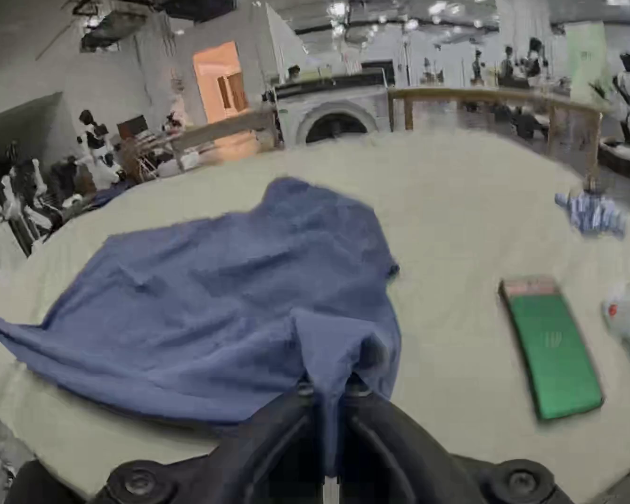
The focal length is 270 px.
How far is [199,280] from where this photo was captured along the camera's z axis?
33.7cm

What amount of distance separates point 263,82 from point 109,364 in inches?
258.24

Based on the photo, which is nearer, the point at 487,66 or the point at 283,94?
the point at 283,94

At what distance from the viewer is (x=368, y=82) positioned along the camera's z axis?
3.920 feet

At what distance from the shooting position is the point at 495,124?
12.650 feet

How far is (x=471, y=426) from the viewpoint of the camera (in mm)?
154

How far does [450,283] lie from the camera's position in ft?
0.92

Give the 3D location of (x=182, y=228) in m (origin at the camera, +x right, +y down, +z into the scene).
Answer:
(-0.264, -0.048, 0.494)

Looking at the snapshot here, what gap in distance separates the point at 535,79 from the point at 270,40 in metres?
5.27

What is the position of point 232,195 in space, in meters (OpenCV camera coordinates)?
(-0.207, -0.140, 0.641)

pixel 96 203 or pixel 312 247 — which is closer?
pixel 312 247

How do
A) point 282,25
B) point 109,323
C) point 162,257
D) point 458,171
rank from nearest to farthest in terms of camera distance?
point 109,323, point 162,257, point 458,171, point 282,25

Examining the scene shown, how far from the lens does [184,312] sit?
0.30m

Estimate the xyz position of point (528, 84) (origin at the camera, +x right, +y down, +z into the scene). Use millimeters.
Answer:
(3112, -2517, 2581)

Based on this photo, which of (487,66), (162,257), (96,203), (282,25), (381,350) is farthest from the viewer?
(282,25)

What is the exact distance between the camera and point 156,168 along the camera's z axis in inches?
153.65

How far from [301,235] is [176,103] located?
260.27 inches

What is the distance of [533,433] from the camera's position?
12.8 centimetres

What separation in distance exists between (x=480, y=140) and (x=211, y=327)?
3.180 feet

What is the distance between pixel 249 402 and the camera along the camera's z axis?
0.15m

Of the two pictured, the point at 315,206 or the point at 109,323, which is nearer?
the point at 109,323

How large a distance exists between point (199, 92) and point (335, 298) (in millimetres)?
7011

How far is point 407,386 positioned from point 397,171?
1.663 feet
